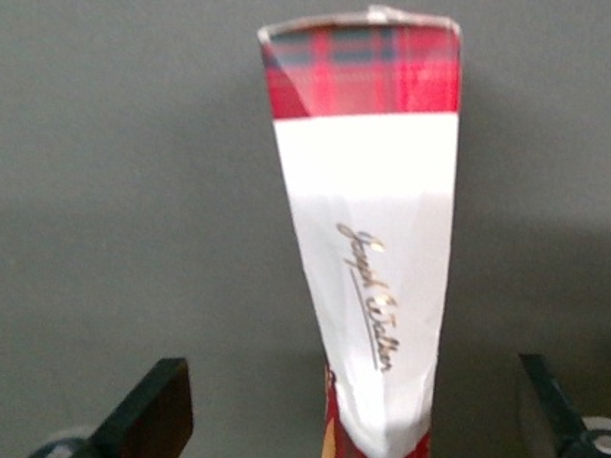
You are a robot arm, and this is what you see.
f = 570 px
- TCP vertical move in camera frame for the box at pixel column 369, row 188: up
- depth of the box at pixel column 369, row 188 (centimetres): 11
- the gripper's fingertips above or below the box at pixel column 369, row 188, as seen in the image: below
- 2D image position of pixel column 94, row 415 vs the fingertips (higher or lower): lower
